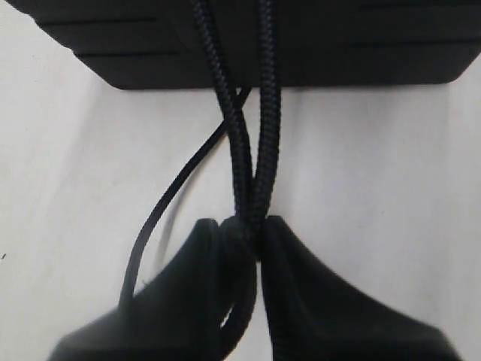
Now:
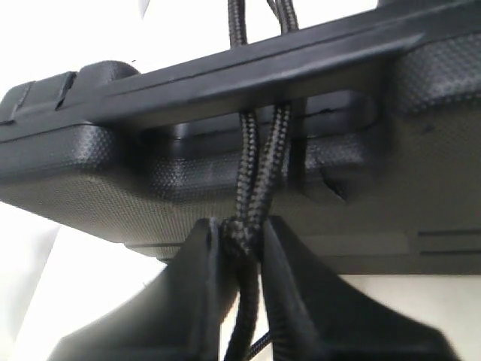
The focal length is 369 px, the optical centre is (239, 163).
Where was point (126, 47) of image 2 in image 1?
out of view
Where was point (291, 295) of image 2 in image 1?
on the gripper
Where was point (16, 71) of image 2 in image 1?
out of view
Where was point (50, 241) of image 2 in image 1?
out of view
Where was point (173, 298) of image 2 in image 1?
on the gripper
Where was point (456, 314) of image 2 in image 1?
[373, 122]
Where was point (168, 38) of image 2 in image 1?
out of view
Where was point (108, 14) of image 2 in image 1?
out of view
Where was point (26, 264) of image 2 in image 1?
out of view
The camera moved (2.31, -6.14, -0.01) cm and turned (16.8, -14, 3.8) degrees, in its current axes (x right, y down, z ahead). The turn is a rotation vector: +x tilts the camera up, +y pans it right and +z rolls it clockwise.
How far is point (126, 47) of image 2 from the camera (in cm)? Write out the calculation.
Same point in image 1: out of view, so can't triangulate
Estimated depth ≈ 53.0 cm
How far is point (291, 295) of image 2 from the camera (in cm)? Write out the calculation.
Same point in image 1: it moves with the camera, so can't triangulate
Estimated depth ≈ 7.1 cm
